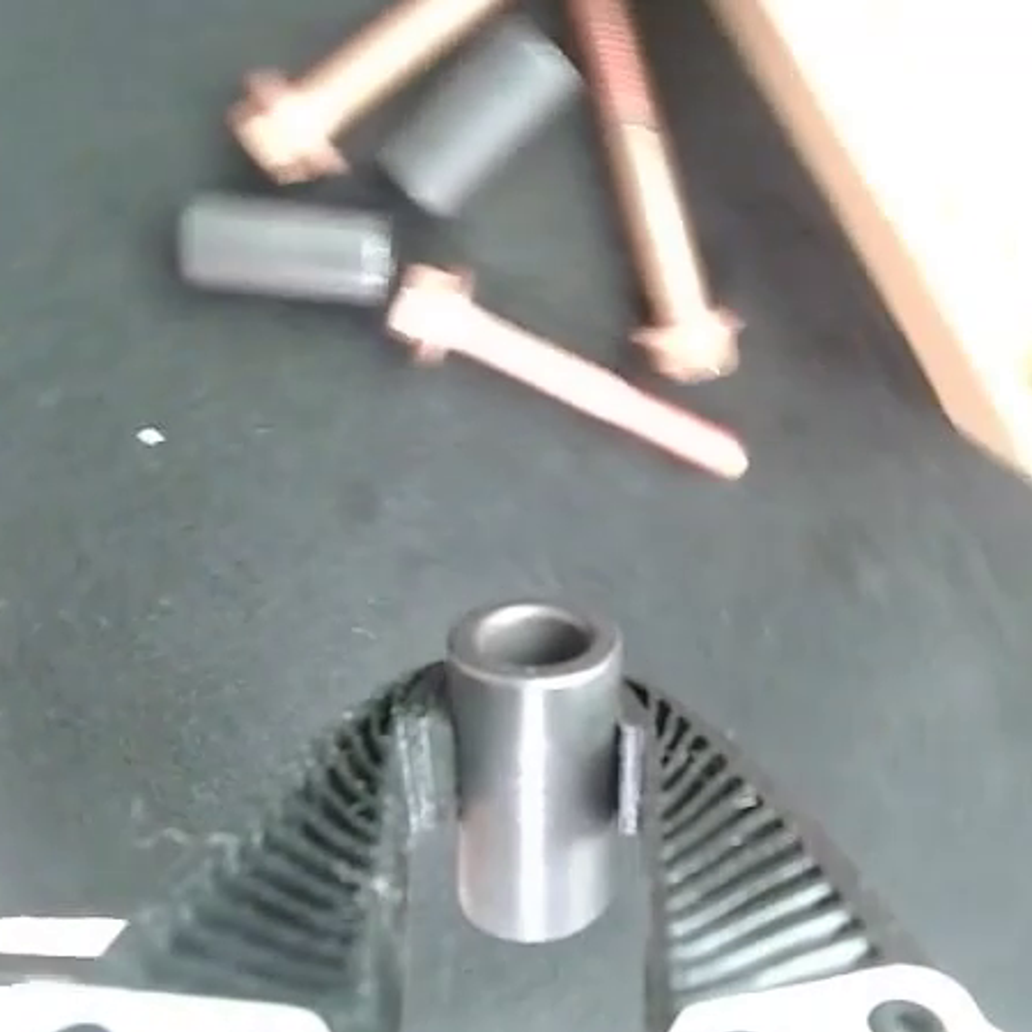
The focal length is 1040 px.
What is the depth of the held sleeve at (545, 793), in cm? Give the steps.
True span ≈ 4.0 cm
Edges: (534, 601), (554, 938)
Apparent span = √((554 - 534)² + (938 - 601)²) = 338 px
Distance = focal length × true span / apparent span = 1040 × 4.0 / 338 = 12.3 cm
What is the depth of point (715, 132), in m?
0.209
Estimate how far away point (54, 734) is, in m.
0.241
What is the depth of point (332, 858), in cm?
9.5
